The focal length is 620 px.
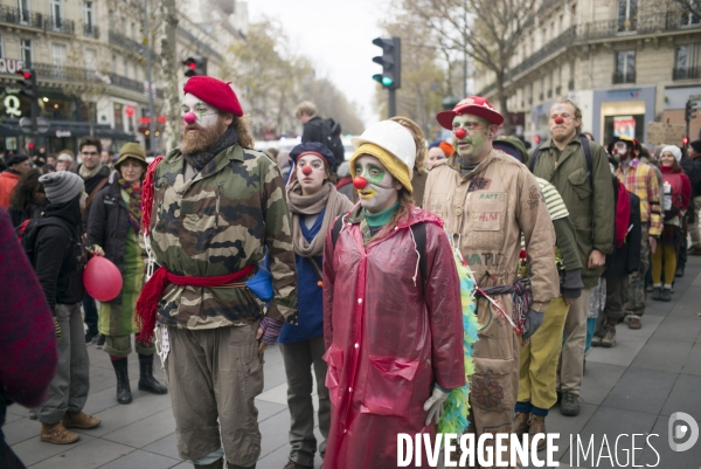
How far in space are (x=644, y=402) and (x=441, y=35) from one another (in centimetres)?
2299

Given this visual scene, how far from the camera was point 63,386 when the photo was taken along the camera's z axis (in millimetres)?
4461

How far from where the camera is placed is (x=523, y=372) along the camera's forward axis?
14.4 ft

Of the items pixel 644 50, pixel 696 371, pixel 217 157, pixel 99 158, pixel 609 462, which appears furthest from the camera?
pixel 644 50

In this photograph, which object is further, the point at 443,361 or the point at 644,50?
the point at 644,50

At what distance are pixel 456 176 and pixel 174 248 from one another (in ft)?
5.44

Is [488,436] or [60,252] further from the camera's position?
[60,252]

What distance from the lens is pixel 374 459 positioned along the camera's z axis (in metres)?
2.53

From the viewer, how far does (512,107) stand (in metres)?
56.0

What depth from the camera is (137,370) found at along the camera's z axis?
20.4 ft

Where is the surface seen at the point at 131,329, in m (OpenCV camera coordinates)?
(-1.88, 0.81, 5.30)

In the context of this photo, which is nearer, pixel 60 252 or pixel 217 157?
pixel 217 157

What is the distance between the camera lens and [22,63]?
11453mm

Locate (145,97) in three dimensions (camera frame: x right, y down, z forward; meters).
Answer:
(-12.38, -8.25, 37.28)

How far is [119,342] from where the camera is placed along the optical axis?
5.25m

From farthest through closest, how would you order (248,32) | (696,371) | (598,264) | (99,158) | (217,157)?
1. (248,32)
2. (99,158)
3. (696,371)
4. (598,264)
5. (217,157)

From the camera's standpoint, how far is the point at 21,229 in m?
4.77

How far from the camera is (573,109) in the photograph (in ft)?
15.3

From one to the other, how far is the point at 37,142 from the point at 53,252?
10.4m

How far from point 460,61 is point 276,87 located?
3075cm

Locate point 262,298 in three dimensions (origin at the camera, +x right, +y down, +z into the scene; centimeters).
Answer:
(-46, 34, 322)

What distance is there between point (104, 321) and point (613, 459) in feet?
13.4

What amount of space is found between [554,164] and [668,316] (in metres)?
4.26
